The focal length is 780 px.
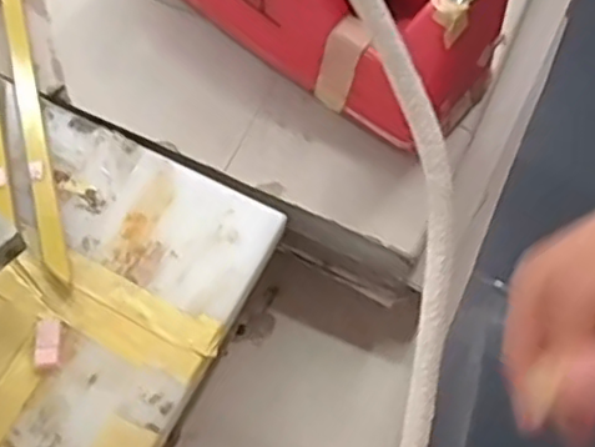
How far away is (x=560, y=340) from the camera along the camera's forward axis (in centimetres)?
26.4

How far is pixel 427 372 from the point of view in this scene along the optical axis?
270mm

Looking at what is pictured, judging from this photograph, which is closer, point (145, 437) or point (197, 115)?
point (145, 437)

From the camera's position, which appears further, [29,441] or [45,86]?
[45,86]

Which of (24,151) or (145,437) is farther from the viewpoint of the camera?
(24,151)

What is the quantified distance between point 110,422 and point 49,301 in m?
0.062

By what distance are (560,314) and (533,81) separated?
0.309m

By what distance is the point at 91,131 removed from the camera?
392 mm

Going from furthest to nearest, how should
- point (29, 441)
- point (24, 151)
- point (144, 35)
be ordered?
point (144, 35)
point (24, 151)
point (29, 441)

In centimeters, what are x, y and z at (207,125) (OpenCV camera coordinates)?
(-4.6, -5.1, 39.9)

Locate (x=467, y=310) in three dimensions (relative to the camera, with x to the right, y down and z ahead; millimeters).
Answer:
(108, 55, 509)

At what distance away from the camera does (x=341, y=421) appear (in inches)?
15.98

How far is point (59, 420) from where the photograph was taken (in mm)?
335

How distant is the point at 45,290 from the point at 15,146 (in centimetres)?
7.7

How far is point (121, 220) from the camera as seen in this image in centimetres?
37.4

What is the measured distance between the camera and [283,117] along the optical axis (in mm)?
403

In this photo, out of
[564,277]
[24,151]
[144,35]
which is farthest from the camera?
[144,35]

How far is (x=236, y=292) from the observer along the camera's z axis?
36.4cm

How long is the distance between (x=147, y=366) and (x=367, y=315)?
13.1 cm

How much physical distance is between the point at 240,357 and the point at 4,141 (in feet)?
0.534

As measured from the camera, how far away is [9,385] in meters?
0.338

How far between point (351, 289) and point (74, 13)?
0.214 meters

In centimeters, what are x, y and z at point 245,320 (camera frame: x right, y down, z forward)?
(-2.8, 5.1, 42.0)
